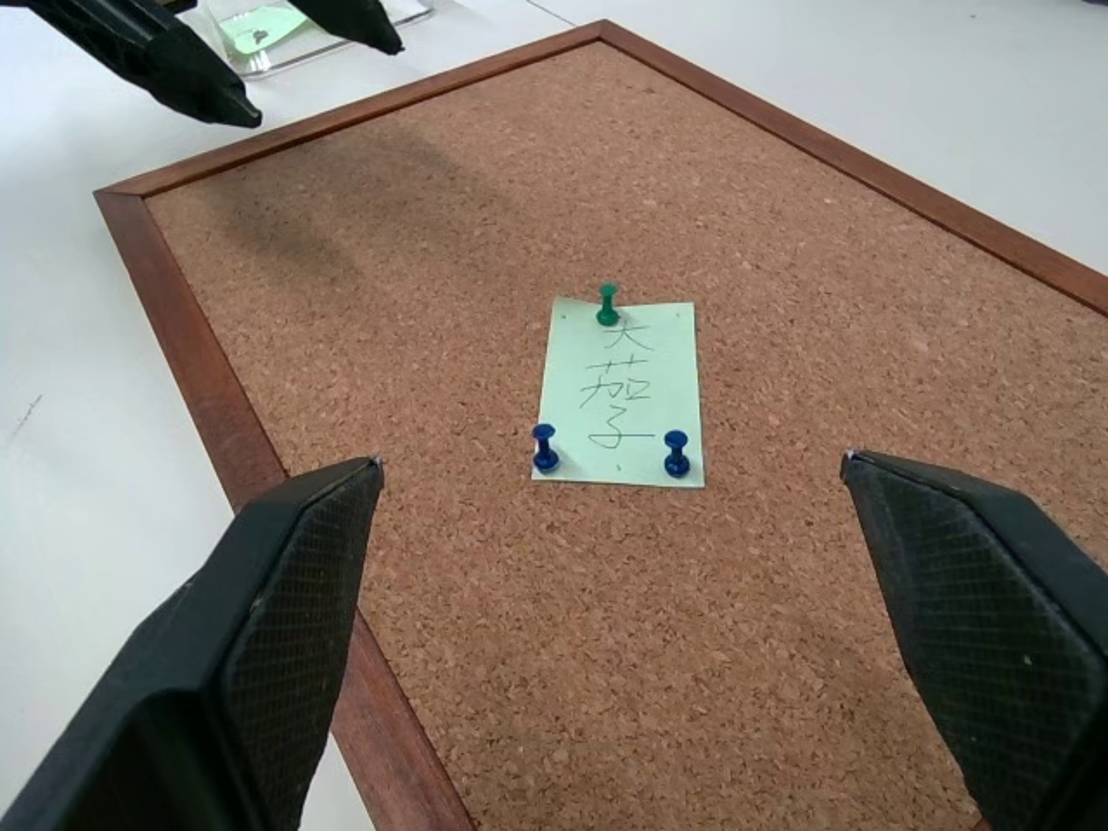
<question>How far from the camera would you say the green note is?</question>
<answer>216mm</answer>
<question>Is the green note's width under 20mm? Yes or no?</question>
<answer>No</answer>
